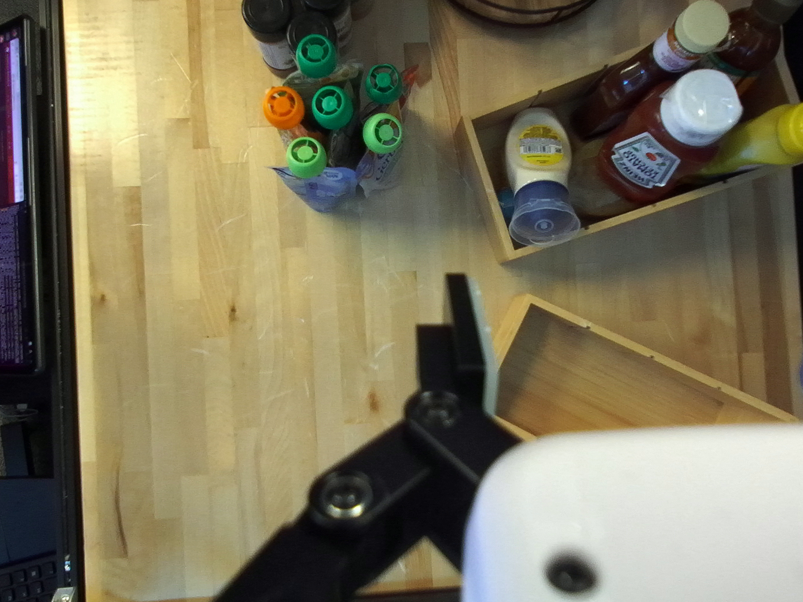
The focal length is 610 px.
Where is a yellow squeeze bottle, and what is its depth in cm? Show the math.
Position in the image: (784, 136)
Endpoints: (765, 112), (774, 164)
Size in the image = sqrt((774 - 765)^2 + (164 - 112)^2) = 53 px
Real size ≈ 4.2 cm
Distance = focal length * real size / size in the image = 610 * 4.2 / 53 = 48.3 cm
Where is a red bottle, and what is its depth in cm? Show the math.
Position in the image: (657, 149)
Endpoints: (640, 103), (702, 166)
Size in the image = sqrt((702 - 640)^2 + (166 - 103)^2) = 88 px
Real size ≈ 7.0 cm
Distance = focal length * real size / size in the image = 610 * 7.0 / 88 = 48.5 cm
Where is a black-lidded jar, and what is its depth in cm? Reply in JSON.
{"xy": [259, 19], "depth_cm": 53.2}
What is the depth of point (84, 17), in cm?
63.3
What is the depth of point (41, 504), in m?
0.816
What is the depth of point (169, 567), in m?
0.623
